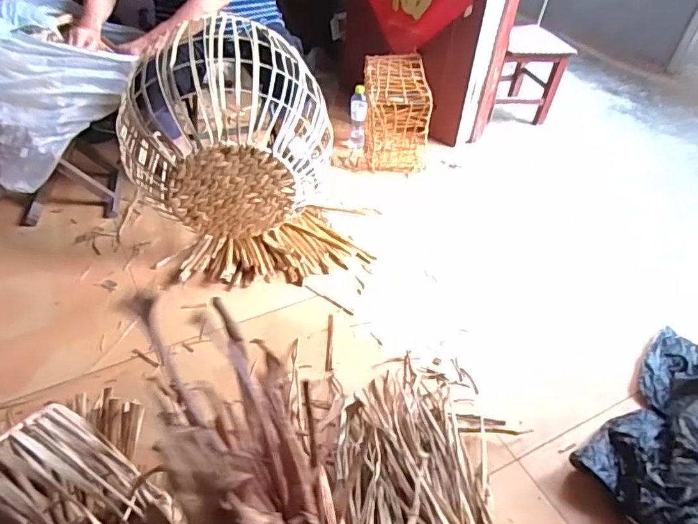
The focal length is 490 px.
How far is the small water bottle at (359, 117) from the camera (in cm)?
182.9
